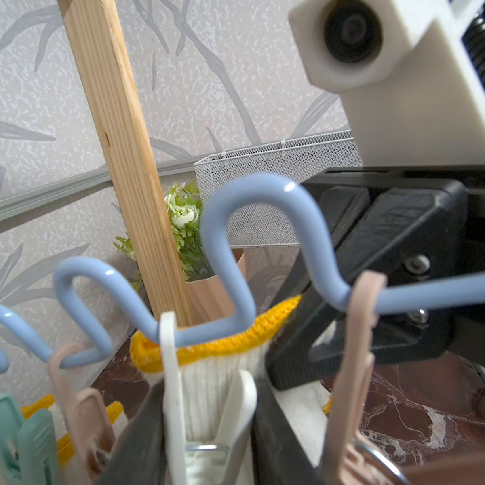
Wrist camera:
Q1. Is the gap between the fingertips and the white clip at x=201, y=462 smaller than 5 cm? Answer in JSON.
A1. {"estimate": true}

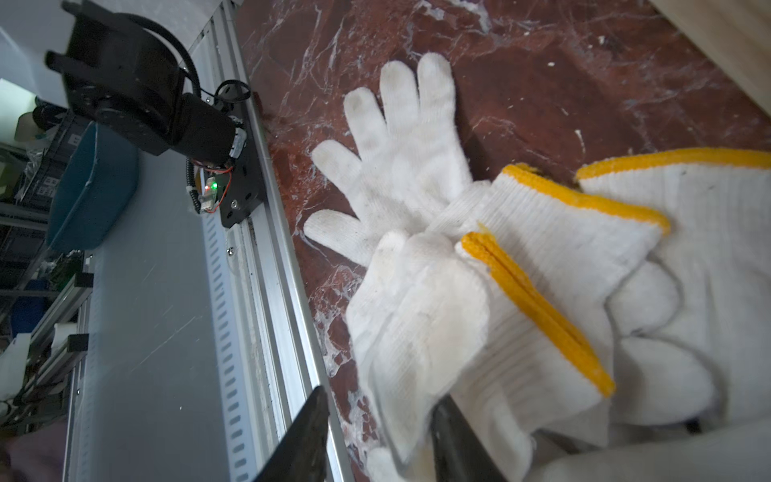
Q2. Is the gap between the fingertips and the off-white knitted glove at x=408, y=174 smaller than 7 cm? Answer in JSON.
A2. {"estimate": false}

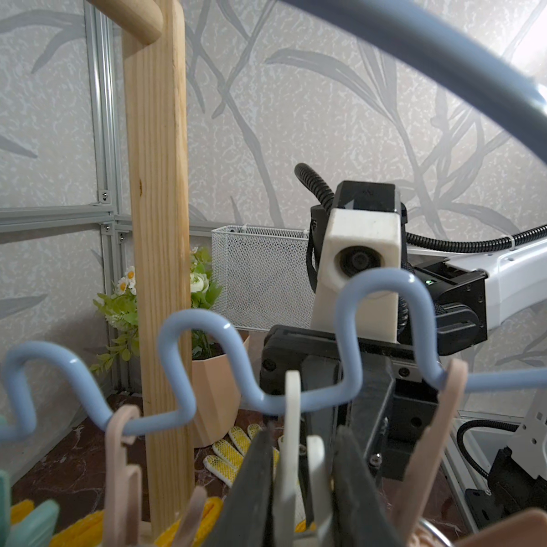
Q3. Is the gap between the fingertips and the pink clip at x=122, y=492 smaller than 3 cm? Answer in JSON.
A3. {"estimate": false}

